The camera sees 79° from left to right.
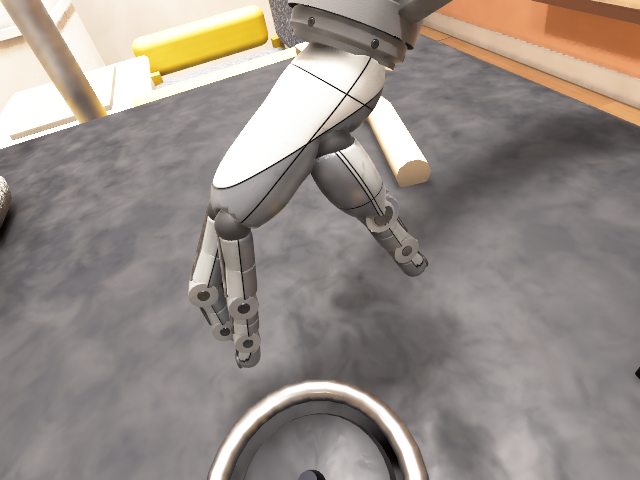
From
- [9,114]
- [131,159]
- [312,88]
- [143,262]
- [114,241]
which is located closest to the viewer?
[312,88]

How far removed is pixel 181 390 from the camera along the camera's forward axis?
0.341 metres

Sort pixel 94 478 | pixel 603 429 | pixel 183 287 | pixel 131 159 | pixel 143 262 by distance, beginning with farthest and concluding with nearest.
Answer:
pixel 131 159 > pixel 143 262 > pixel 183 287 > pixel 94 478 > pixel 603 429

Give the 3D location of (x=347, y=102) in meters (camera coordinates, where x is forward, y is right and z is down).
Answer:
(0.178, 0.013, -0.063)

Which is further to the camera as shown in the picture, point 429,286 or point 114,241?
point 114,241

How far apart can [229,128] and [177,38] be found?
4.487 feet

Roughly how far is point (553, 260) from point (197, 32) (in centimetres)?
187.3

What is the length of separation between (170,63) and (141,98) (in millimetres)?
743

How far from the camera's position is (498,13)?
2474 mm

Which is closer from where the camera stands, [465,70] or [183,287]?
[183,287]

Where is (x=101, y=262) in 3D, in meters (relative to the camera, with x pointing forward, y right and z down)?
(0.488, -0.274, 0.028)

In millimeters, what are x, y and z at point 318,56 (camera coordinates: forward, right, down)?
(182, -1, -85)

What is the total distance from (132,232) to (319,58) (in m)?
0.430

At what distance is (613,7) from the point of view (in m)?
1.716

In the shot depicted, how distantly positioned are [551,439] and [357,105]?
0.846ft

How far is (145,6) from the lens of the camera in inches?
102.16

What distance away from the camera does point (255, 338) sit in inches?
9.09

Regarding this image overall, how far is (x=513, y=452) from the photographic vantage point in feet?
0.868

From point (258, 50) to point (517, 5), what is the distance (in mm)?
1788

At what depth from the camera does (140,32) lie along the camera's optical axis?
2.672 meters

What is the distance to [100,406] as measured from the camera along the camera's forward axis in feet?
1.128

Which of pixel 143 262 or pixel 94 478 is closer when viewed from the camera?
pixel 94 478

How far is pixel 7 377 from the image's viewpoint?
38.4 centimetres
